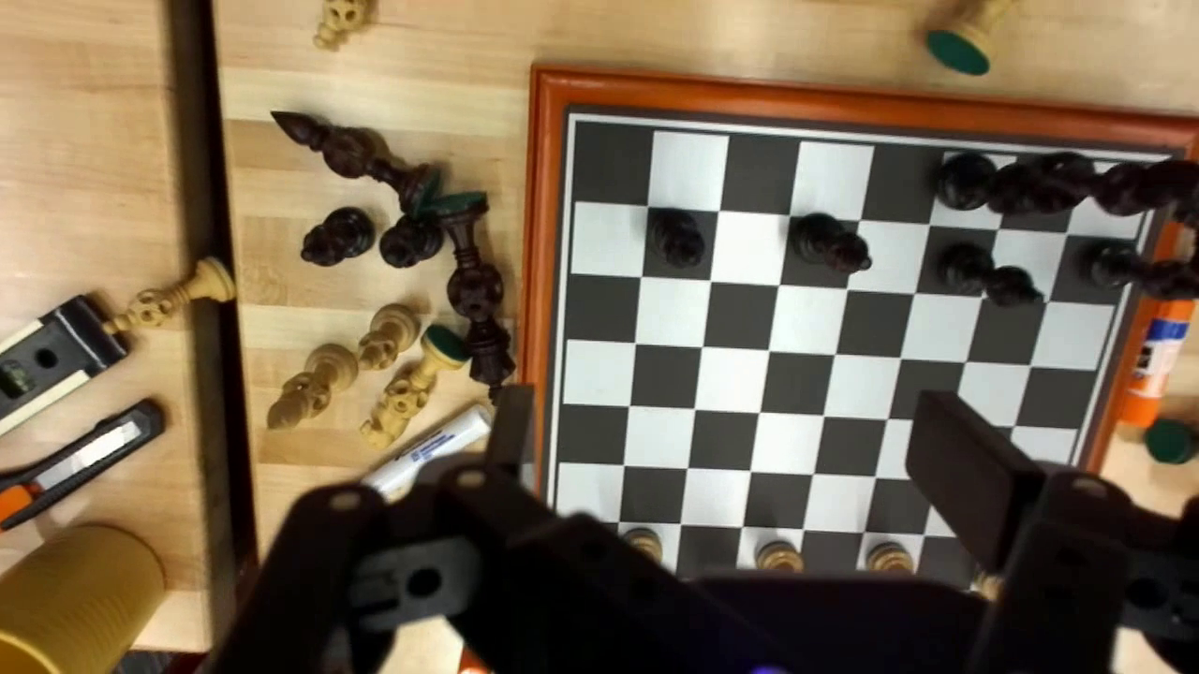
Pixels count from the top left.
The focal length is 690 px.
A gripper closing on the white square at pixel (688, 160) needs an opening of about 39 mm.
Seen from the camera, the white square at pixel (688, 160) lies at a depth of 363 mm.
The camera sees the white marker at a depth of 415 mm.
